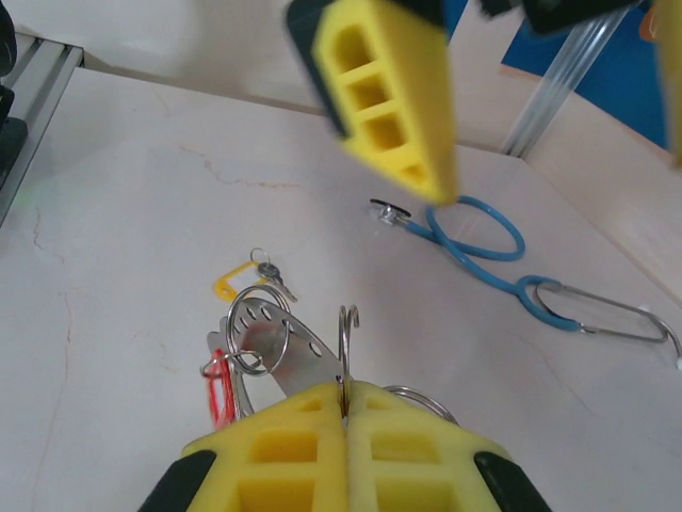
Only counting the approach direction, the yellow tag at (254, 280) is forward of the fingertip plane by 207 mm.
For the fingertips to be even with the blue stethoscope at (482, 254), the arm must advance 334 mm.
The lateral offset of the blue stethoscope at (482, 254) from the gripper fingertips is 149 mm right.
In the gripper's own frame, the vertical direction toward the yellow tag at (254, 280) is down.
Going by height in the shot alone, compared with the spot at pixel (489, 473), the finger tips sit higher.
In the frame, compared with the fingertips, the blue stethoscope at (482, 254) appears higher.
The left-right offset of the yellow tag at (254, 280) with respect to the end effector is 68 mm left.
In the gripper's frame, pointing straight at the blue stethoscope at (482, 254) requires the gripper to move down.
